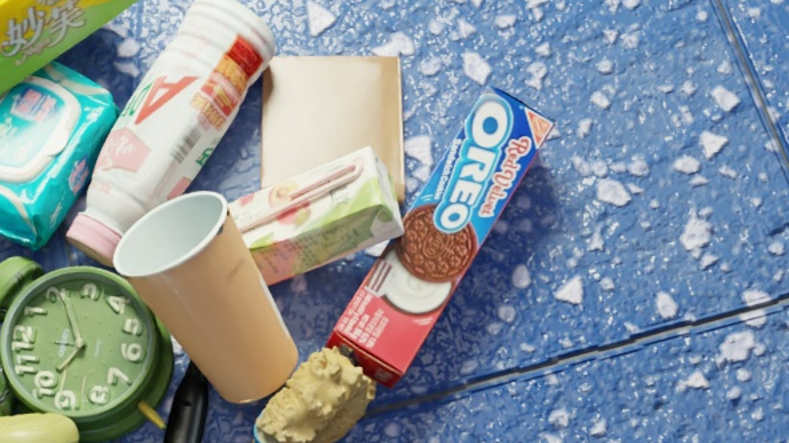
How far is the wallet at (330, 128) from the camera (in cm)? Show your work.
Edges: (397, 57), (397, 200)
Actual size ≈ 10.1 cm
Size in the image = 200 - 57 = 143 px
Focal length ≈ 1230 px
Depth = focal length * actual size / size in the image = 1230 * 10.1 / 143 = 86.9 cm
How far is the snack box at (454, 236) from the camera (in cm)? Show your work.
Edges: (521, 102), (360, 366)
Actual size ≈ 20.7 cm
Size in the image = sqrt((521 - 360)^2 + (366 - 102)^2) = 309 px
Depth = focal length * actual size / size in the image = 1230 * 20.7 / 309 = 82.4 cm
